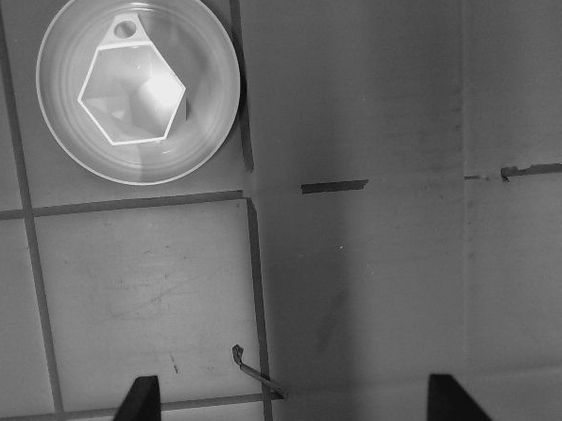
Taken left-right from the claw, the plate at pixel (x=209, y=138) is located 6.8 centimeters to the left.
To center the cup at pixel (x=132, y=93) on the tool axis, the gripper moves 14.6 centimeters to the left and 15.8 centimeters up.
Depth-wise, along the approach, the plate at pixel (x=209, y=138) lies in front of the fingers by 30.9 centimeters.
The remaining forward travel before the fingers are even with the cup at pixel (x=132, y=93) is 30.6 centimeters.
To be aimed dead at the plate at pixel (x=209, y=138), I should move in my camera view up.
